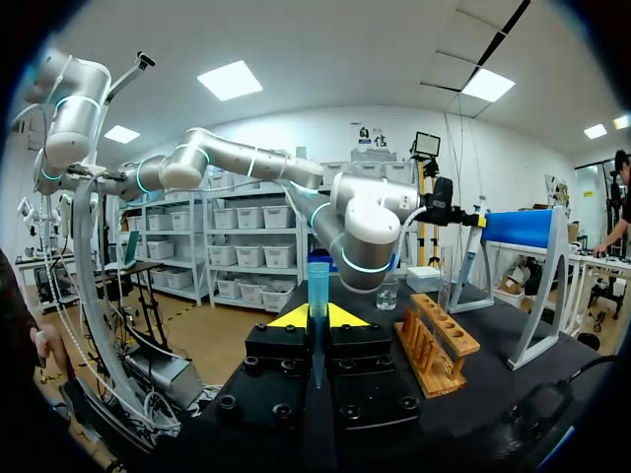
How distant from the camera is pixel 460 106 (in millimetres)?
2075

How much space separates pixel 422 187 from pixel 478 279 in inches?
70.70

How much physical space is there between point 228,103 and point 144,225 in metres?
2.176

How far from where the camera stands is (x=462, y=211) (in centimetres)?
39.4

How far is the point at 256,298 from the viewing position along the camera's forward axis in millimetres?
2114

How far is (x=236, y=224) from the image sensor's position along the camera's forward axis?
2264 millimetres

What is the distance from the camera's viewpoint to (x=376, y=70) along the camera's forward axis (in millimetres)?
1713

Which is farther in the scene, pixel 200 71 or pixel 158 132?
pixel 158 132

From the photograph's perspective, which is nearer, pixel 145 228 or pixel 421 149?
pixel 421 149

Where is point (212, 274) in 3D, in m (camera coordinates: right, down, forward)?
(-1.398, 0.578, 2.413)

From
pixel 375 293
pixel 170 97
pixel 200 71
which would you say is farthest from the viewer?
pixel 170 97

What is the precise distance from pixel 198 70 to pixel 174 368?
2568 millimetres

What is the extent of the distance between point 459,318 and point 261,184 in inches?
82.87

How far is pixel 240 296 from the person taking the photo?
2277mm

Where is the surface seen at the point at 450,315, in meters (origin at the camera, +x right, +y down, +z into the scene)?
(0.346, 0.228, 0.439)

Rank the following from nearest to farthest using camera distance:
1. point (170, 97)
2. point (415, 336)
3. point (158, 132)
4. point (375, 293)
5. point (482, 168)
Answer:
point (415, 336) → point (375, 293) → point (170, 97) → point (482, 168) → point (158, 132)

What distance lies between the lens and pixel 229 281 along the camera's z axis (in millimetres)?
2225

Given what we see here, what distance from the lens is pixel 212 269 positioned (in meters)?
2.186

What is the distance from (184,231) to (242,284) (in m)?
1.000

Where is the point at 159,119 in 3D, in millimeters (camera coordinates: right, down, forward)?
(-2495, -1716, 2157)

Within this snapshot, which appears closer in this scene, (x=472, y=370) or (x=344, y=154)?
(x=472, y=370)

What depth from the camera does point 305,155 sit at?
2.029 m

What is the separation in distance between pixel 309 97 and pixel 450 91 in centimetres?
185.4
